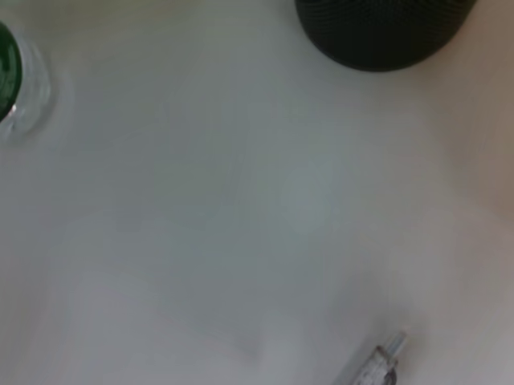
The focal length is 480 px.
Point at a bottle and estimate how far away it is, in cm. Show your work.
Position in the image: (26, 88)
Endpoints: (25, 37), (25, 135)
Apparent size = 135 - 37 = 98 px
Actual size ≈ 4.8 cm
Distance = focal length * actual size / apparent size = 480 * 4.8 / 98 = 23.5 cm
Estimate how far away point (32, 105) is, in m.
0.239
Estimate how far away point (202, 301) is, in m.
0.235
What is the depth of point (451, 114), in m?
0.218
